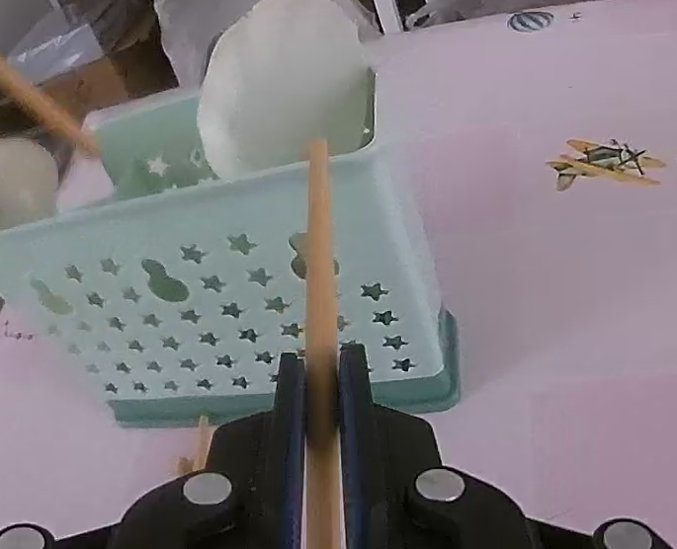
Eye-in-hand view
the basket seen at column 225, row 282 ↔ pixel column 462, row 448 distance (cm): 12
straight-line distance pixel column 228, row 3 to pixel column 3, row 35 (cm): 110
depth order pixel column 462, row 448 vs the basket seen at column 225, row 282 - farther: pixel column 462, row 448
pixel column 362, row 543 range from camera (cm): 8
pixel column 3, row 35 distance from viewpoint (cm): 188
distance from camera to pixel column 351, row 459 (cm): 9
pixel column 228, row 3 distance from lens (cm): 138
